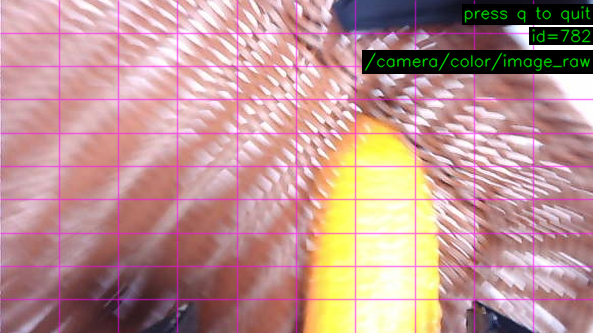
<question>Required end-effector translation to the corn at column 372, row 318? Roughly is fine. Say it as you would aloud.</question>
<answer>Eleven millimetres to the right; four millimetres up; five millimetres back.</answer>
